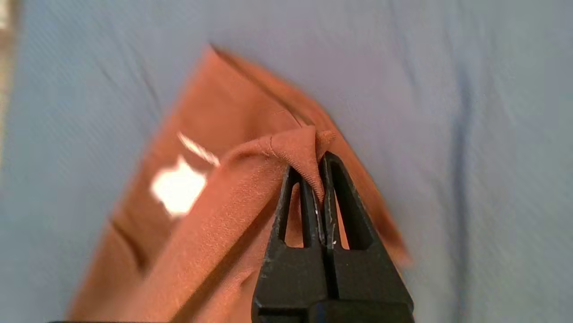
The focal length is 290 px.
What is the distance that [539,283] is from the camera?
8.49 inches

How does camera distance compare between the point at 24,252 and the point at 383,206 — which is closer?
the point at 383,206

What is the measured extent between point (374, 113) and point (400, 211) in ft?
0.288

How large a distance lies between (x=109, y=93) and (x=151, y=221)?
0.167m

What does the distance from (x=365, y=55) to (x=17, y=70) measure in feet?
1.453

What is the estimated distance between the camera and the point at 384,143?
0.251 m

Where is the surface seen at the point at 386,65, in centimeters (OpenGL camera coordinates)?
(8.7, 8.6, -25.2)

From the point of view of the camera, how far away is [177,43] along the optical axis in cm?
31.1

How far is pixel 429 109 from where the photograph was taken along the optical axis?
0.791 ft

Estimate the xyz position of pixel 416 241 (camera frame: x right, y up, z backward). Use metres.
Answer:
(0.110, -0.067, -0.245)

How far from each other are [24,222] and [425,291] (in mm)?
470

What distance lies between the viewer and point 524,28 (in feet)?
0.732

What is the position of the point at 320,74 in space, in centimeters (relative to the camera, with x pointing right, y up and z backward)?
(3.0, 8.2, -26.8)

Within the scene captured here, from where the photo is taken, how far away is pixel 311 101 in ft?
0.878

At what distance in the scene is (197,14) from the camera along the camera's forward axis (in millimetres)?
305

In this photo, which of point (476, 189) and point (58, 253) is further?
point (58, 253)

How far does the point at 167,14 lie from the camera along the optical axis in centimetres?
31.7

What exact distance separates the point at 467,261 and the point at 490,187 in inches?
2.44

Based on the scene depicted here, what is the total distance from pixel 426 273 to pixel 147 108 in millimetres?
324

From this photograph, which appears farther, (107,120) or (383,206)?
(107,120)

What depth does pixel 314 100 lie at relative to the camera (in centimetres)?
26.8
